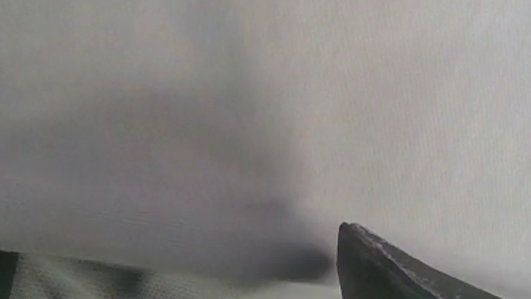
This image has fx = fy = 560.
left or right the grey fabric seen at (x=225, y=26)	right
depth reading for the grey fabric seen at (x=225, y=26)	14.5 centimetres
